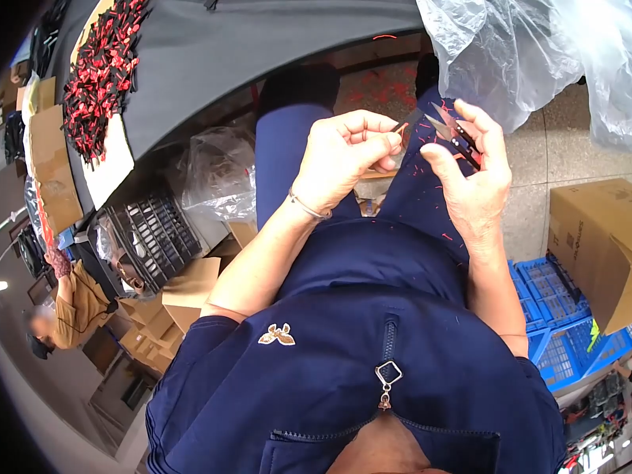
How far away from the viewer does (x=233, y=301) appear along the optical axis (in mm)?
294

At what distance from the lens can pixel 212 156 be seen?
73.7 cm

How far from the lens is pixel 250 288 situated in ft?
0.938

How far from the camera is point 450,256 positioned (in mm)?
307

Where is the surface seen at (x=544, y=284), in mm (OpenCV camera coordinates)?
(1092, 241, 767)

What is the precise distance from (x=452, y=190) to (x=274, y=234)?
0.179 meters

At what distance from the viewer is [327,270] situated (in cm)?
29.3

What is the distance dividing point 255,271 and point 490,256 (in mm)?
263

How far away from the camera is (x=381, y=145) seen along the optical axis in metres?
0.202

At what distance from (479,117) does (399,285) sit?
0.654 ft

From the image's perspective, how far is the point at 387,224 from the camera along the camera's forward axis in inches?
12.92

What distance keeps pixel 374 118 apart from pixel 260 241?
175mm

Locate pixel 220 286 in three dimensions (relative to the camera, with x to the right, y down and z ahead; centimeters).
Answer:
(-12.6, 6.4, 29.7)

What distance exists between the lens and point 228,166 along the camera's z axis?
79.3cm

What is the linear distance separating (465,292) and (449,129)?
0.228 metres

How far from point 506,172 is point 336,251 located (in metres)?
0.215

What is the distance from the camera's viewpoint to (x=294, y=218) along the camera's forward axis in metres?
0.237

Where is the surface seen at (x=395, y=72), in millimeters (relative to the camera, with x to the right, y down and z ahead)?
(279, -621, 726)
